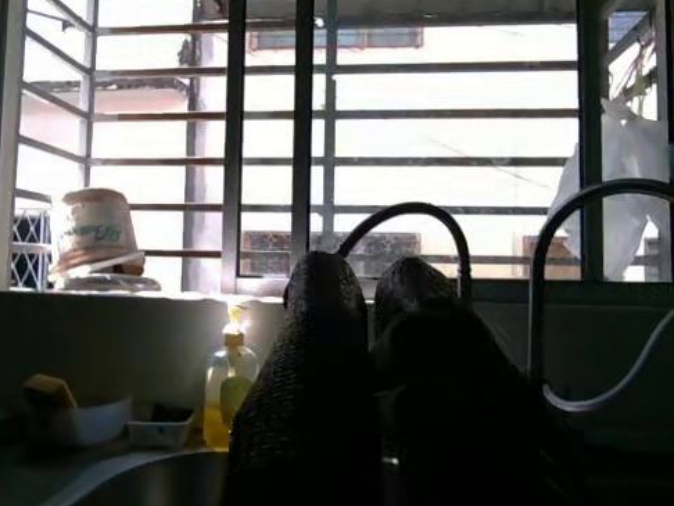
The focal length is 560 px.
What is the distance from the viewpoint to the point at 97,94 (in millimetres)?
1137

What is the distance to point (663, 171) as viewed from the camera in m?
0.822

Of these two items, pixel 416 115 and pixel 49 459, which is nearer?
pixel 49 459

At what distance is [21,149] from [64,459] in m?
0.576

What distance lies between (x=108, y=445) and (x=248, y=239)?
1.119 feet

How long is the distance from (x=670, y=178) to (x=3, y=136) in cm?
103.0

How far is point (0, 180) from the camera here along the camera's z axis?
2.927ft

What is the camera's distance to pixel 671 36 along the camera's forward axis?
0.804 meters

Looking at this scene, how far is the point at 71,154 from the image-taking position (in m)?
1.055

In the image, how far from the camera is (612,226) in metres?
0.803

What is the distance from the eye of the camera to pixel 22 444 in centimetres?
72.1

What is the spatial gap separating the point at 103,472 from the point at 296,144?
500 mm

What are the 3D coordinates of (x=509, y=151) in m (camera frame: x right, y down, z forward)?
(0.272, -0.161, 0.892)

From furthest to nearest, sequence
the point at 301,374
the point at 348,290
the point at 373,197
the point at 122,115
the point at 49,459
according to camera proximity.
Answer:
1. the point at 122,115
2. the point at 373,197
3. the point at 49,459
4. the point at 348,290
5. the point at 301,374

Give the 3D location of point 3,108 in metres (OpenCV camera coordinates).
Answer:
(-0.549, -0.237, 0.892)

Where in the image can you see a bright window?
[333,79]

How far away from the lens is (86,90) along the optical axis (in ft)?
3.691

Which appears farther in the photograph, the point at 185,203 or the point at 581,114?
the point at 185,203
